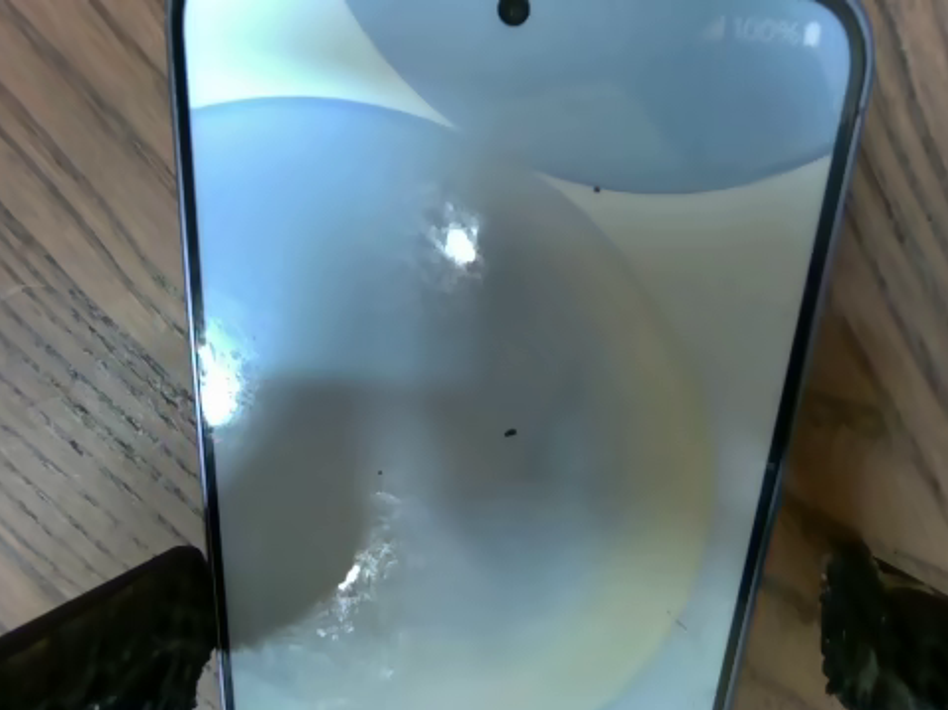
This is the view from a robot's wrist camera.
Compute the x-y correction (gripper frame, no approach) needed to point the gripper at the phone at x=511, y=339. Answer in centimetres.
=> Left by 0.2 centimetres, then up by 3.6 centimetres
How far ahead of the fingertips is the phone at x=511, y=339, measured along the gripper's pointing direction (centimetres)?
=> About 0.9 centimetres
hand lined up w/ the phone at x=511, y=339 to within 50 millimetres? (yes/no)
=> Yes
